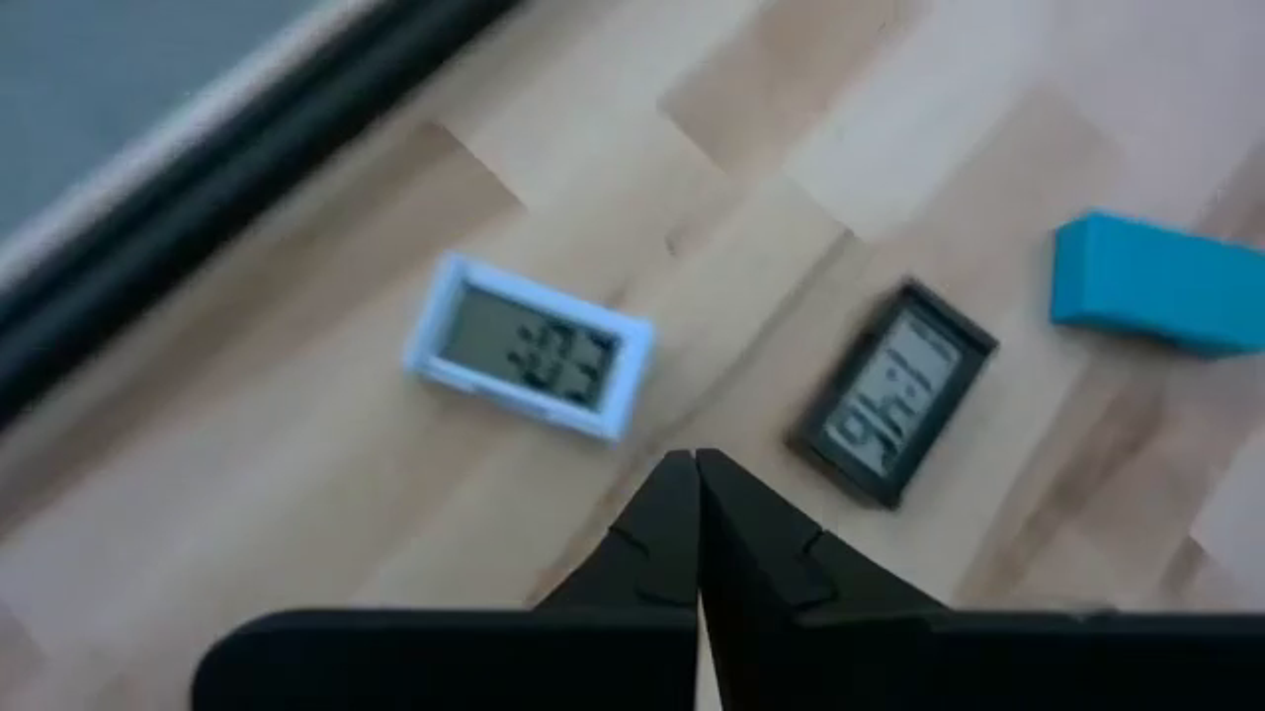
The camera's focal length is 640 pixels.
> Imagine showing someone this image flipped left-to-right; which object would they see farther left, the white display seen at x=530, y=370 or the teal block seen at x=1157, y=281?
the teal block
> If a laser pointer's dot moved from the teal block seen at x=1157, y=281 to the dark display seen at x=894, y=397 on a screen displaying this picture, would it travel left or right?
left
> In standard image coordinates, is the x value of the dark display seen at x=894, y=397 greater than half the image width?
yes
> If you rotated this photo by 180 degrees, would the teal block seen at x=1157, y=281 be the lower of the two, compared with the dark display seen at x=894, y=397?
yes
